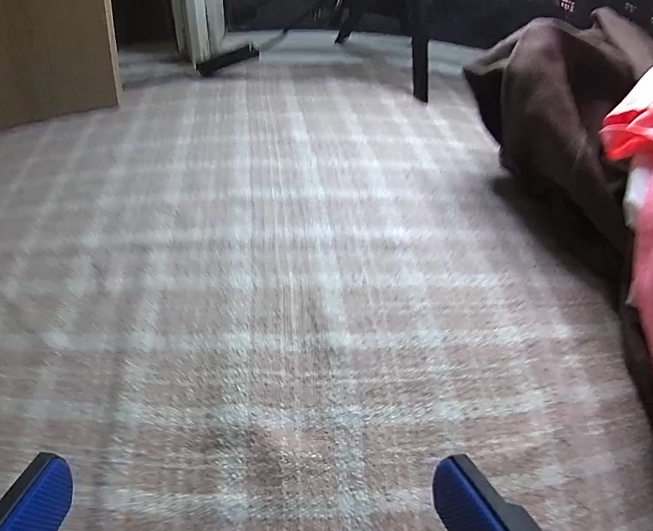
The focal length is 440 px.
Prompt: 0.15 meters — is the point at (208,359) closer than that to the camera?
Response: No

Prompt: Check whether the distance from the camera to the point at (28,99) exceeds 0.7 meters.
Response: No

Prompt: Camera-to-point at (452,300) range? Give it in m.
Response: About 0.255 meters

